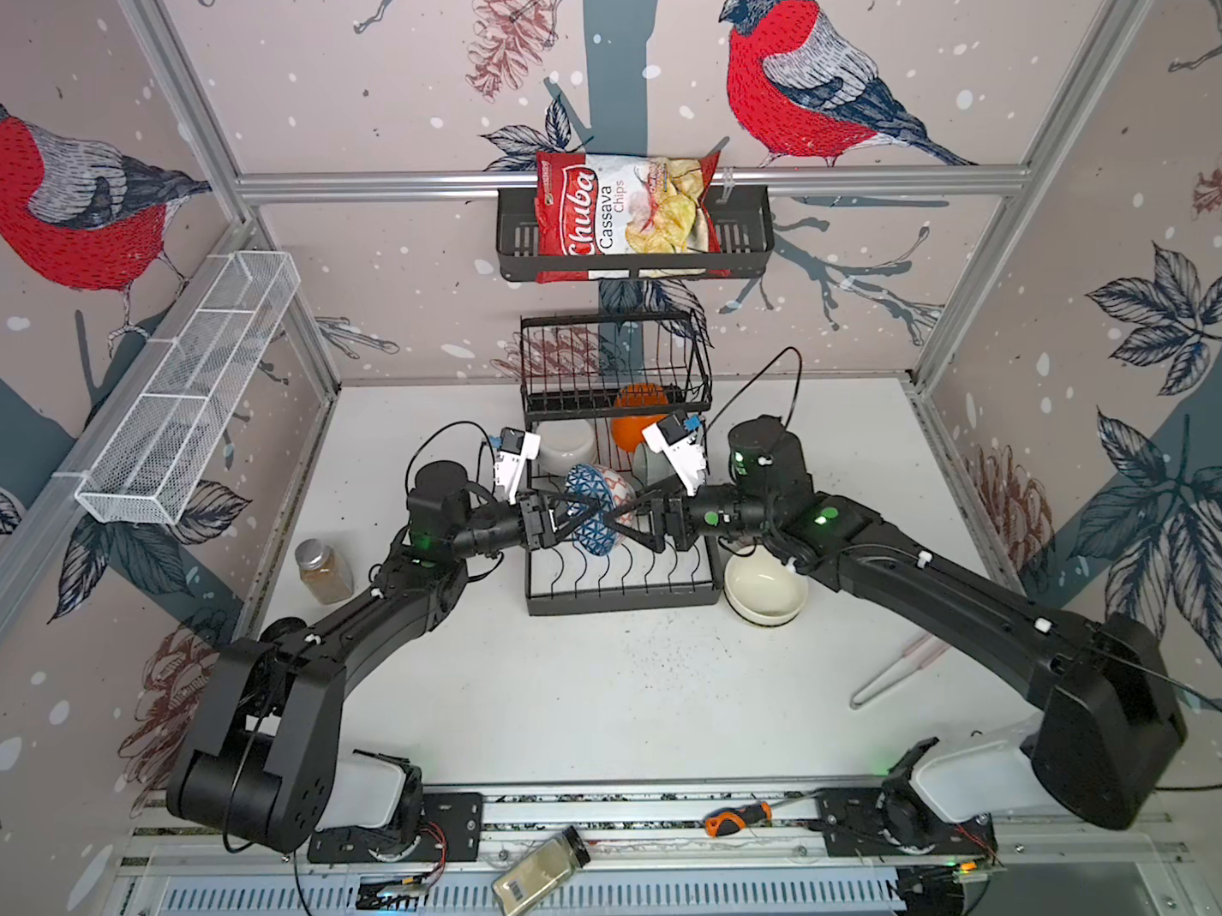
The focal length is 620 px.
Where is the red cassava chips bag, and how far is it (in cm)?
(625, 217), 88.7 cm
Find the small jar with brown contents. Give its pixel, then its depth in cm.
(314, 559), 86.0 cm
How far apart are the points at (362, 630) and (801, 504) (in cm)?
43.1
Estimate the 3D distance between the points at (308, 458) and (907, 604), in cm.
104.5
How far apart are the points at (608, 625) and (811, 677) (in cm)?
29.1
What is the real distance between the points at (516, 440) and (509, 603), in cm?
31.6
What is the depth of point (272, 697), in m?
0.478
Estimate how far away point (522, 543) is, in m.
0.753
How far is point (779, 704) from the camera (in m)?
0.846
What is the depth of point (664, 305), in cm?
116.3
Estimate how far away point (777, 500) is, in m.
0.606
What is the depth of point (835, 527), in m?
0.592
